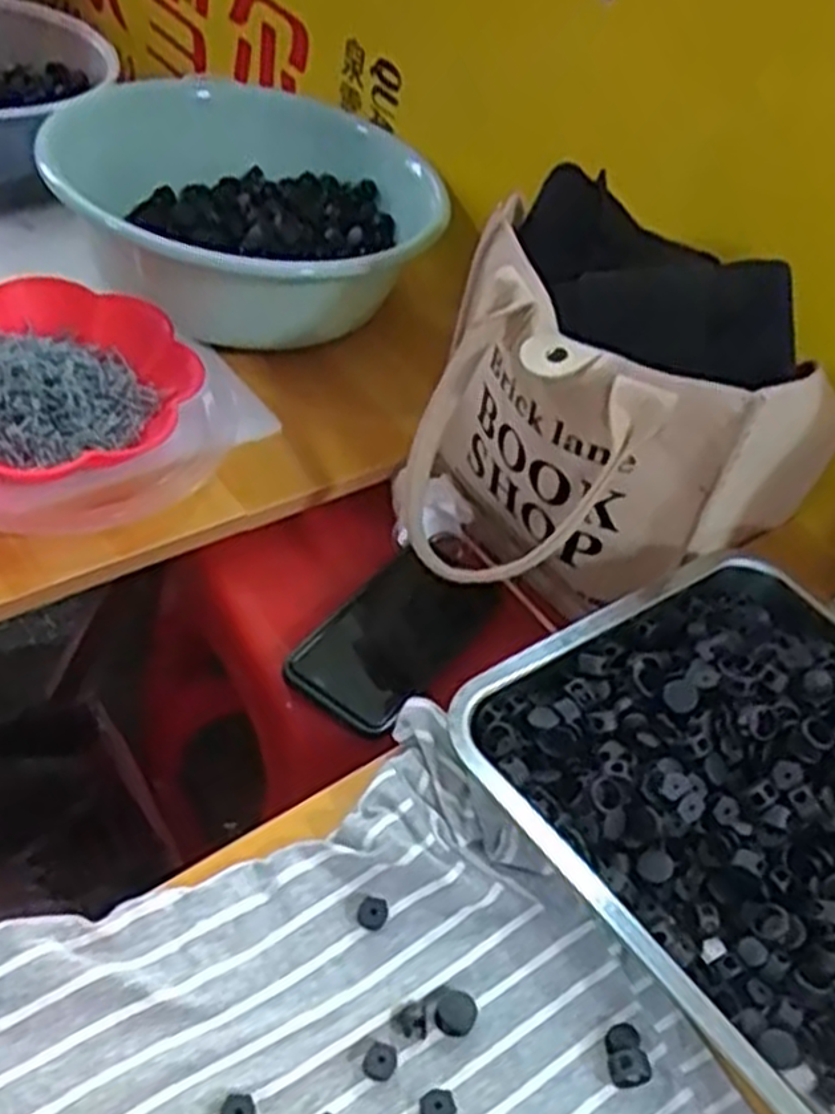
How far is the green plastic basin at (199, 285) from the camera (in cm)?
79.0
